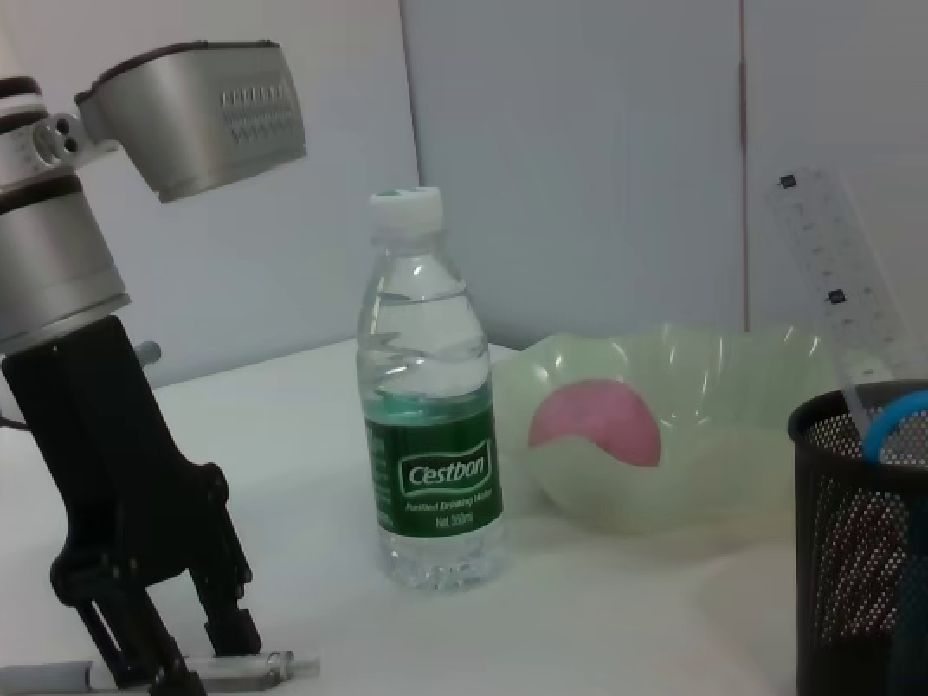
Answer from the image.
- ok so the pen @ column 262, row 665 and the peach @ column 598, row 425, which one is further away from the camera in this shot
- the peach
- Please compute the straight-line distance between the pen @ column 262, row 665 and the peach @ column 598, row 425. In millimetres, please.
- 209 millimetres
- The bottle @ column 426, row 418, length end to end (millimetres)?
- 179 millimetres
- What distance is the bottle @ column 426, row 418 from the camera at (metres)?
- 0.447 metres
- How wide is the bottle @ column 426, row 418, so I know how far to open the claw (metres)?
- 0.057 metres
